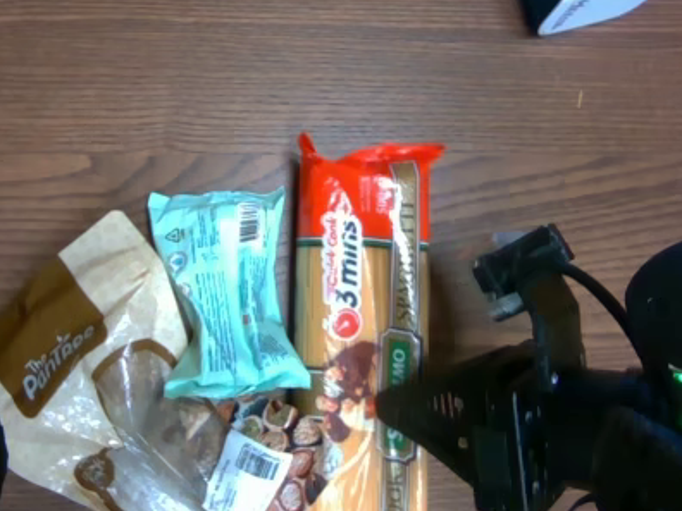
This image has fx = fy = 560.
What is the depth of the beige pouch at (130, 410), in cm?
32.8
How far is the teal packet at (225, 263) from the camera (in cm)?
34.2
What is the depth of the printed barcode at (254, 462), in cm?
31.4
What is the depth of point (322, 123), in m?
0.376
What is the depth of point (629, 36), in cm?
41.8
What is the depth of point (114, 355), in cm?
31.2
